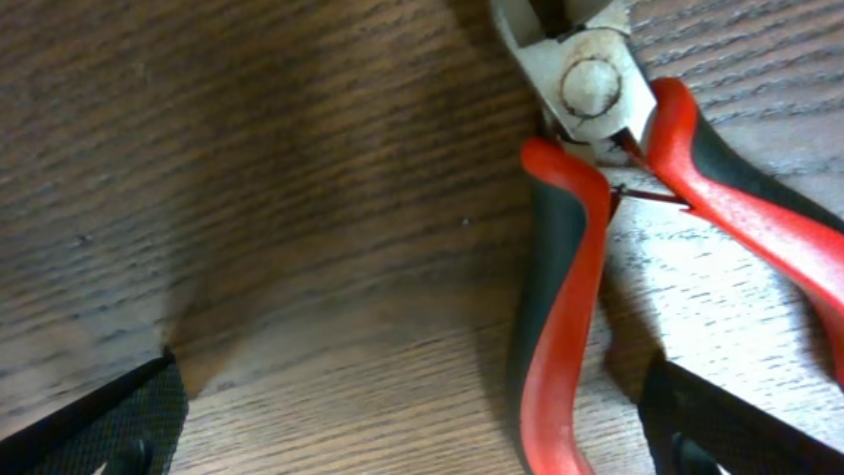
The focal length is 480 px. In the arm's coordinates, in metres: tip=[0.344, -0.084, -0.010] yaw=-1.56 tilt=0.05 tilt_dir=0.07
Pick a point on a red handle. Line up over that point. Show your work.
Red handle: pixel (782, 225)
Going straight down, the gripper lands at: (406, 379)
Gap right in the image: about 0.056 m
Gap up in the image: about 0.039 m
Image right, in the arm's axes = (cos(yaw), sin(yaw)) = (cos(-1.56), sin(-1.56)) = (0.011, -1.000)
Image up, in the arm's axes = (-sin(yaw), cos(yaw)) = (1.000, 0.011)
Move = gap right * image right + gap up * image up = 0.056 * (0.011, -1.000) + 0.039 * (1.000, 0.011) = (0.040, -0.056) m
New position = tip + move = (0.344, -0.084) + (0.040, -0.056) = (0.384, -0.140) m
Length of the move = sqrt(0.040^2 + (-0.056)^2) = 0.069 m
Lined up to begin with (within 0.02 m)? 0.069 >= 0.02, so no
